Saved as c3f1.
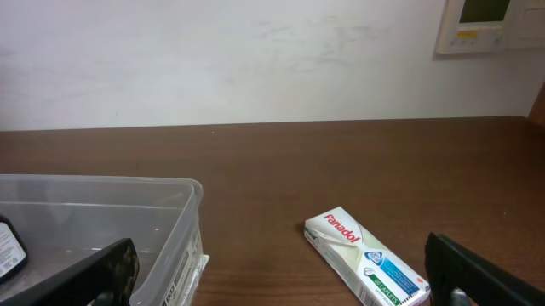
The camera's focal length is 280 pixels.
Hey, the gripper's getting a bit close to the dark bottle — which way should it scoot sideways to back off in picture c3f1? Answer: right
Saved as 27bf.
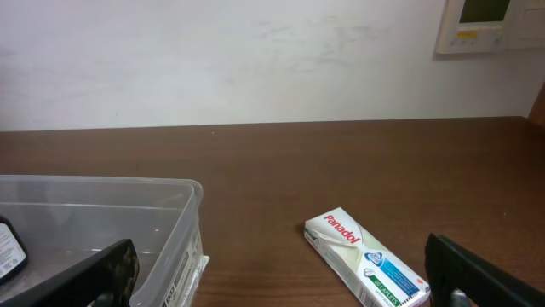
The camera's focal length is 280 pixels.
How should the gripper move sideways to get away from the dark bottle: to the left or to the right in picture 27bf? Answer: right
